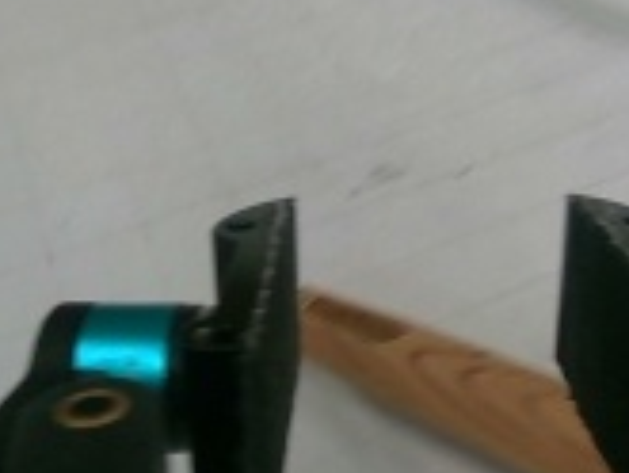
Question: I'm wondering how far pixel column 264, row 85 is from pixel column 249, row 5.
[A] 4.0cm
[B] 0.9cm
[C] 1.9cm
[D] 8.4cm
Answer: A

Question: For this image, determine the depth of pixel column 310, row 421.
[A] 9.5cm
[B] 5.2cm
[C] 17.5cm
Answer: C

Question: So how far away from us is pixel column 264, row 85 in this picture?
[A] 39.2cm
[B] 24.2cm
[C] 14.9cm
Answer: B

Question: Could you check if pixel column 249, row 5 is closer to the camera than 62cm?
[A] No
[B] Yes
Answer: B

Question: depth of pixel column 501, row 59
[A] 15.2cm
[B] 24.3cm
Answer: B

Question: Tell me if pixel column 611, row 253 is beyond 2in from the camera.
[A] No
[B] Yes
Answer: B

